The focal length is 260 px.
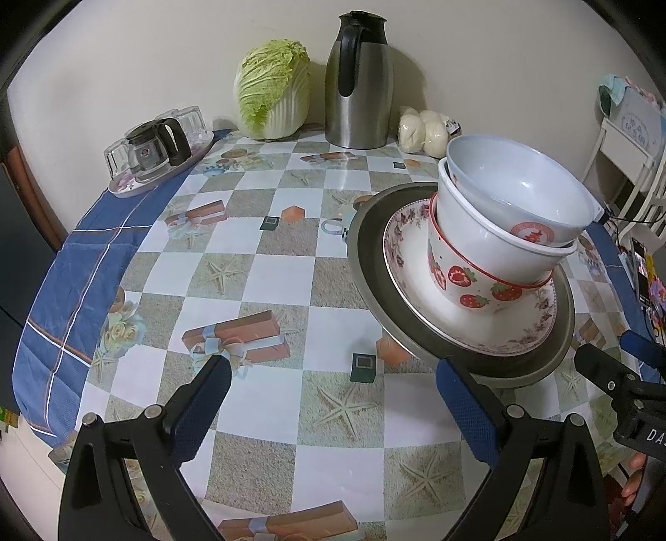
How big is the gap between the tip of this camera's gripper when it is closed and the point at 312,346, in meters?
0.083

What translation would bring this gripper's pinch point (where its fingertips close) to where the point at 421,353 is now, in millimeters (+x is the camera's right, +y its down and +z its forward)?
(54, 6, 14)

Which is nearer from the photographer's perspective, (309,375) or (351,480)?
(351,480)

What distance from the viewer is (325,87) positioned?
363mm

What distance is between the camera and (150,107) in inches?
16.44

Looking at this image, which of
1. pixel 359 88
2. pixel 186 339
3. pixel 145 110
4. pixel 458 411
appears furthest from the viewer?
pixel 145 110

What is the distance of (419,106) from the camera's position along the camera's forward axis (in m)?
0.456

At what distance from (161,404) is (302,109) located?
50.3 centimetres

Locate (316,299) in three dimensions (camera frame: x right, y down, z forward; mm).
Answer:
(-15, 12, 238)

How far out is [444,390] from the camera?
9.8 centimetres

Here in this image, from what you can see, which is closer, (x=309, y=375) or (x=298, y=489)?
(x=298, y=489)

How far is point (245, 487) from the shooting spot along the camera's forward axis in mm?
139

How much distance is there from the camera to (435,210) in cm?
17.4

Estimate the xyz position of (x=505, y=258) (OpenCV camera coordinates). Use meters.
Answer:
(0.098, -0.016, 0.120)

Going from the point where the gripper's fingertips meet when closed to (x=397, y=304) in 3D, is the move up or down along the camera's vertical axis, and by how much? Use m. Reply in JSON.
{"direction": "up", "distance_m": 0.022}

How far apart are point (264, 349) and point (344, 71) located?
38.0 centimetres

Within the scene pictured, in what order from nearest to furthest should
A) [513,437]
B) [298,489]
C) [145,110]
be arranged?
[513,437] < [298,489] < [145,110]

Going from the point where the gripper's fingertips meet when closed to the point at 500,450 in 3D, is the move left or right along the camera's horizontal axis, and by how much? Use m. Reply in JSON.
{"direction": "right", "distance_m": 0.050}

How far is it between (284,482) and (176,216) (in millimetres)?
350

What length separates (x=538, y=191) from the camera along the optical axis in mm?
142

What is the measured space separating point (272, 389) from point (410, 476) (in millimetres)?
130

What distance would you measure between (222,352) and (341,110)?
1.380ft

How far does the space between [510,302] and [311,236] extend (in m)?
0.213

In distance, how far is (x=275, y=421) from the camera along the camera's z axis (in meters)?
0.173

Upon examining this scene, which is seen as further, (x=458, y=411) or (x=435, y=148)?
(x=435, y=148)

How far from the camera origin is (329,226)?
0.295 meters

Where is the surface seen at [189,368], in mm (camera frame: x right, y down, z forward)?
(-127, 73, 193)
